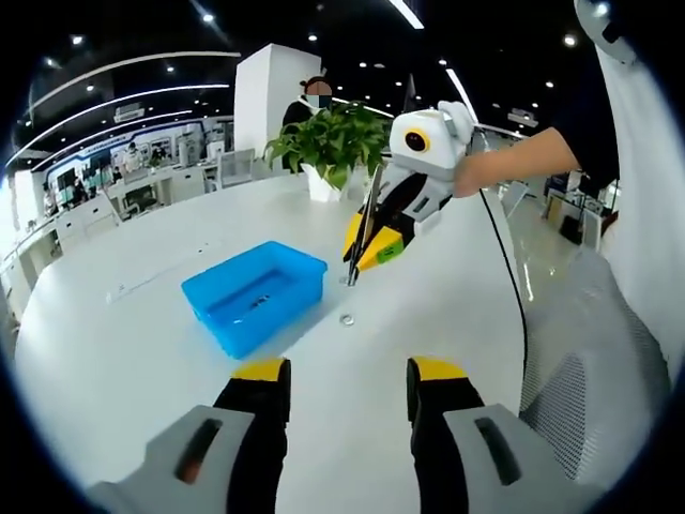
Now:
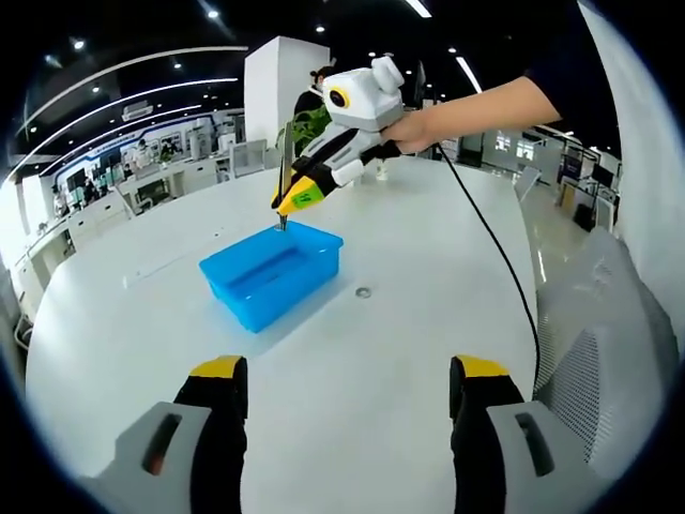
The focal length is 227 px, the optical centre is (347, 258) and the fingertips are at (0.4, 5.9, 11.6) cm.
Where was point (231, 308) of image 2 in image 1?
[213, 333]
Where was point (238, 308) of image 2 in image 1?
[220, 334]
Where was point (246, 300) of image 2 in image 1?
[229, 325]
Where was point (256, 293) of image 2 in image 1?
[238, 319]
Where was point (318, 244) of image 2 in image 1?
[302, 268]
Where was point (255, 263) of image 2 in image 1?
[238, 285]
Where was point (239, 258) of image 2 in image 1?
[221, 280]
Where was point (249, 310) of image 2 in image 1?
[232, 335]
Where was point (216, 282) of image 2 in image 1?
[198, 305]
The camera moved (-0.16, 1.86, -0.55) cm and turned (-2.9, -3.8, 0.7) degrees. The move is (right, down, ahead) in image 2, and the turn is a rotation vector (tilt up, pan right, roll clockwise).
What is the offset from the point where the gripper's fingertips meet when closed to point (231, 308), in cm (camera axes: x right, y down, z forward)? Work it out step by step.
Same point in image 1: (213, 333)
Lens distortion: too large to triangulate
Depth: about 23.4 cm
Right of the camera: about -13.4 cm
Down from the camera: about 5.9 cm
Offset = (right, down, depth) - fingertips = (-13.4, 5.9, 23.4) - (0.4, 5.9, 11.6) = (-13.8, 0.0, 11.8) cm
Is that point where the fingertips would close? no
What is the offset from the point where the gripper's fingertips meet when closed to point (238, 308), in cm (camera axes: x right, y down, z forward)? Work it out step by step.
Same point in image 1: (220, 334)
Lens distortion: too large to triangulate
Depth: about 20.8 cm
Right of the camera: about -11.1 cm
Down from the camera: about 5.2 cm
Offset = (right, down, depth) - fingertips = (-11.1, 5.2, 20.8) - (0.4, 5.9, 11.6) = (-11.5, -0.7, 9.2) cm
Is that point where the fingertips would close? no
